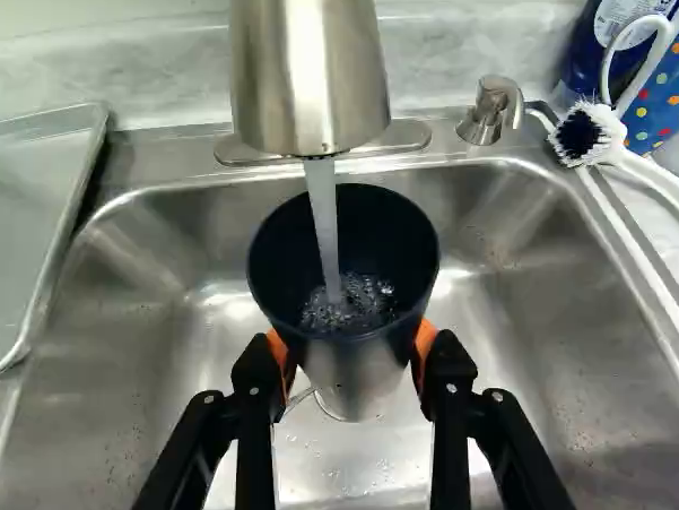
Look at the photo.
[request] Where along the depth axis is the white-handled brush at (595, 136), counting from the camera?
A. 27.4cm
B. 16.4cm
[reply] A. 27.4cm
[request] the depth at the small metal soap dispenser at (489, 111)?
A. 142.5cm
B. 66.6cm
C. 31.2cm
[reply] C. 31.2cm
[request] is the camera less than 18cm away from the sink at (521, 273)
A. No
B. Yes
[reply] A. No
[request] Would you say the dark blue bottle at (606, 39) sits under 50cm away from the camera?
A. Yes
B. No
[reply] A. Yes
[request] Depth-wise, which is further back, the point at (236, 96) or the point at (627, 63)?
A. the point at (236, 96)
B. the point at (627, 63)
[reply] B. the point at (627, 63)
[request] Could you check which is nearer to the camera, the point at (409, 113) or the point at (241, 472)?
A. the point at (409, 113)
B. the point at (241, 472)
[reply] B. the point at (241, 472)
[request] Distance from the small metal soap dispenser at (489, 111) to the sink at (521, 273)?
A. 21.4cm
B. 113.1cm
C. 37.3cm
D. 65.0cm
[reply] A. 21.4cm
